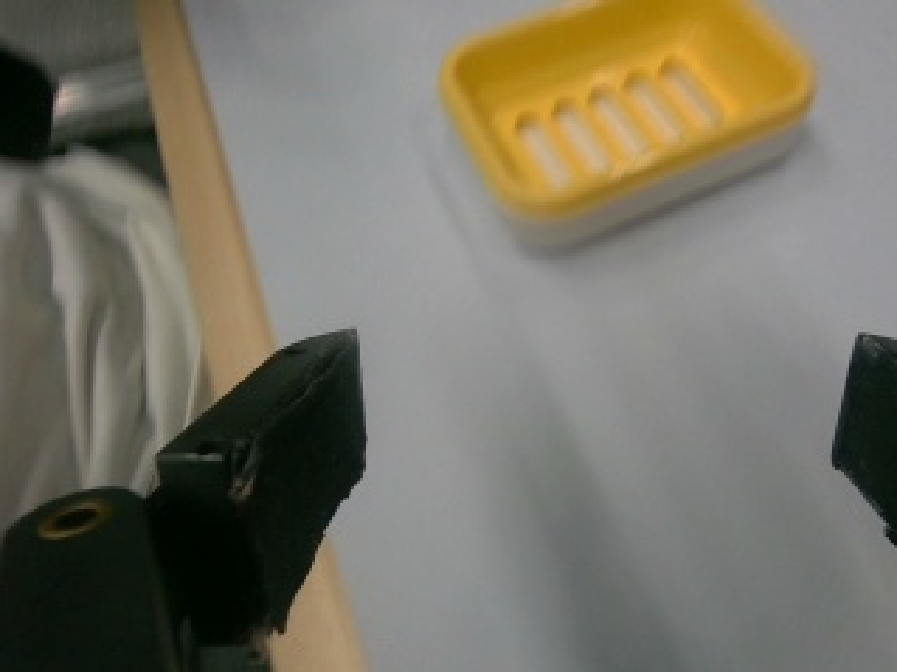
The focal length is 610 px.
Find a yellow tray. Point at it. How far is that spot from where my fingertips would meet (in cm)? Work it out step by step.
Where the fingertips would meet: at (587, 372), depth ~ 11.2 cm
Yellow tray: at (625, 99), depth ~ 25.9 cm
Forward = object depth - fingertip depth = 25.9 - 11.2 = 14.7 cm
Right of the fingertips ~ 2.8 cm
Down from the fingertips ~ -10.7 cm
Straight-line distance = sqrt(forward**2 + right**2 + down**2) = sqrt(14.7**2 + 2.8**2 + (-10.7)**2) = 18.4 cm
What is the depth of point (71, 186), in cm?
30.5
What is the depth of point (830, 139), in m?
0.260
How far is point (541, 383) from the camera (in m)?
0.219
